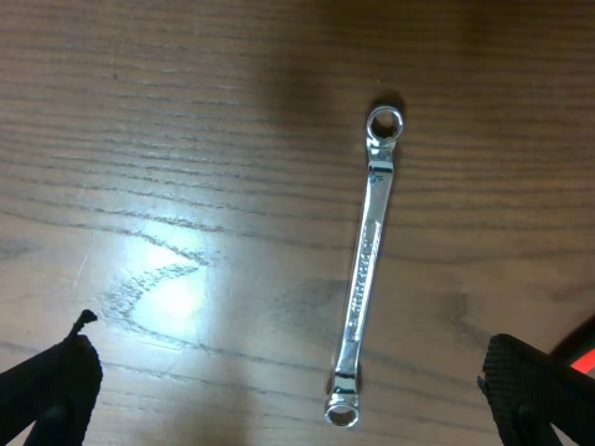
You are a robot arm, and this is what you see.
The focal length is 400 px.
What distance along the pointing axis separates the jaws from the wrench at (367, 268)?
9.0 cm
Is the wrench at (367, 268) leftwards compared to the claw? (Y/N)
N
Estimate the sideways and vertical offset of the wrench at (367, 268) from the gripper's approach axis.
right by 3.7 cm, then down by 2.7 cm
